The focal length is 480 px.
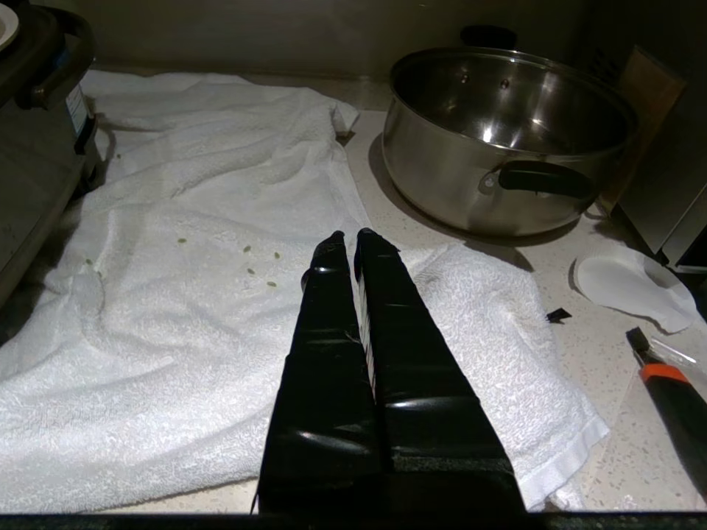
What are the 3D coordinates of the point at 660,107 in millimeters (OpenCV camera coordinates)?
(294, -151, 475)

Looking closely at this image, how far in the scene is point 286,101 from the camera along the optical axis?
0.606 meters

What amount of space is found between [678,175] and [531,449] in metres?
0.322

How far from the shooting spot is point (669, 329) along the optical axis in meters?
0.430

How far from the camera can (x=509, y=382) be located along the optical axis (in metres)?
0.283

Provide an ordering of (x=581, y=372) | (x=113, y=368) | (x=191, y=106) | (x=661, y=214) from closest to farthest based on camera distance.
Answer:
(x=113, y=368)
(x=581, y=372)
(x=661, y=214)
(x=191, y=106)

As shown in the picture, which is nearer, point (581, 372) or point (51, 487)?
point (51, 487)

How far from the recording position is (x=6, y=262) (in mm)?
313

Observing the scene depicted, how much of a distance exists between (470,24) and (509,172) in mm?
360

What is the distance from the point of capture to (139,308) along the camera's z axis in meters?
0.370

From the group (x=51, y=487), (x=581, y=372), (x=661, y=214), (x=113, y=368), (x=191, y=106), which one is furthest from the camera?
(x=191, y=106)

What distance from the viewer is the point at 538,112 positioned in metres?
0.581

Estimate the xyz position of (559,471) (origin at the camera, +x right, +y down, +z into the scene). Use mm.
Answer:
(120, 121, 285)

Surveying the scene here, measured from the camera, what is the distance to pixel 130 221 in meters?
0.432

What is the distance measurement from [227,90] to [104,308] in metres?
0.361

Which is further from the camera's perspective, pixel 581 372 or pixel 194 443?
pixel 581 372

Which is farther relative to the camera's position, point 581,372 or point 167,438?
point 581,372

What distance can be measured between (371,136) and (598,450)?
42.8 cm

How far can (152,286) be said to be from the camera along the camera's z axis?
0.387 metres

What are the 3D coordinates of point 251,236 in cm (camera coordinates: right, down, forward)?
(-9.7, -2.7, 44.5)

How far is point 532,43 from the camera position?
25.77 inches

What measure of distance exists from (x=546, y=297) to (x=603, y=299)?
54 mm

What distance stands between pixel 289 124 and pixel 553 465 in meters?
0.464
